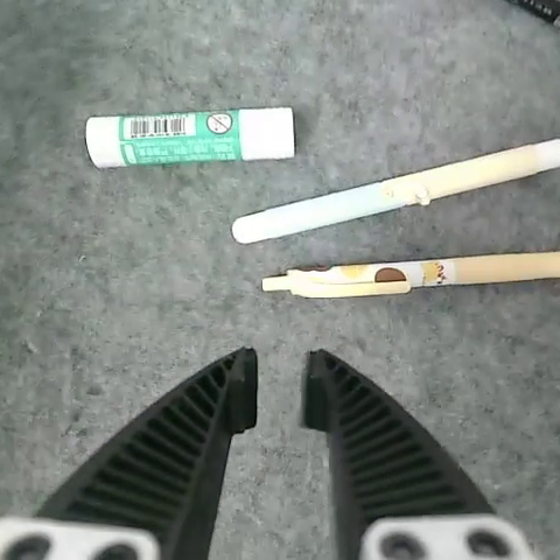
Before I do anything, I need to know how wide the rigid glue stick is. Report lengths in mm. Reply in plain English. I'd put it at 19 millimeters.
Could you tell me how far apart the white pen at (422, 187) and the rigid glue stick at (246, 134) really are (mm)? Reply in plain English. Best guess: 75 millimeters.
Give me the longest visible dimension of the rigid glue stick. Report lengths in mm. Reply in plain English. Looks like 84 millimeters.
